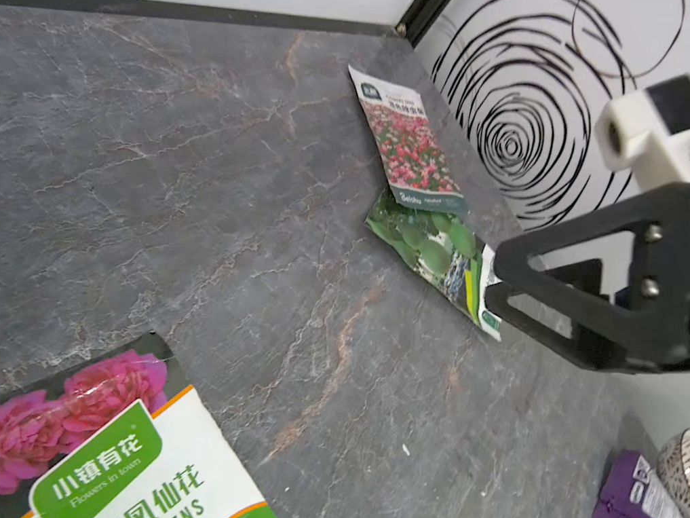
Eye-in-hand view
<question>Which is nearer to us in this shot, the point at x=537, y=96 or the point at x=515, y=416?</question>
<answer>The point at x=515, y=416.</answer>
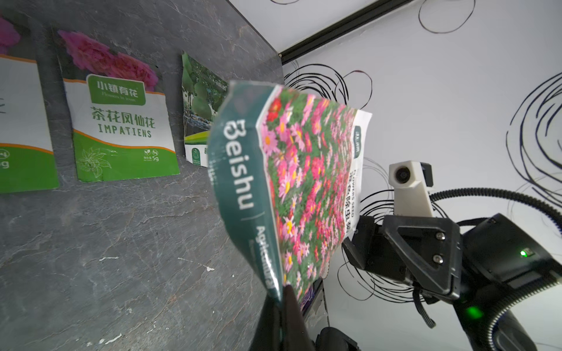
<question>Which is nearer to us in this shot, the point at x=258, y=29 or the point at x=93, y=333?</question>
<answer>The point at x=93, y=333.</answer>
